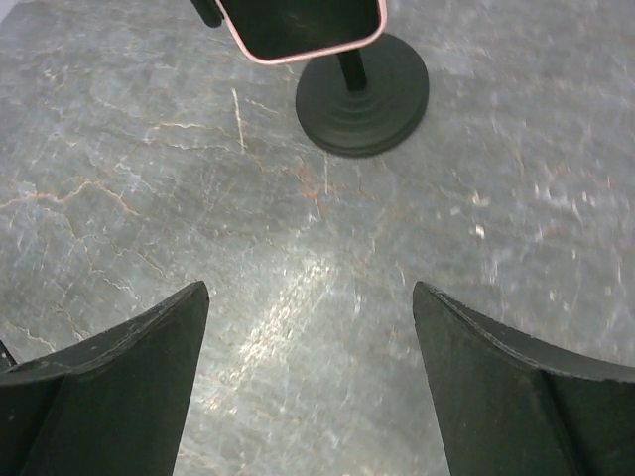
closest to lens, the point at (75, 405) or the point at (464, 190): point at (75, 405)
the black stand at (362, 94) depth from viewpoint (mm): 314
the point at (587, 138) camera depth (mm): 279
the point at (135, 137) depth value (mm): 385
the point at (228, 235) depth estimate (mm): 336
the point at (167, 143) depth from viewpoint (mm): 374
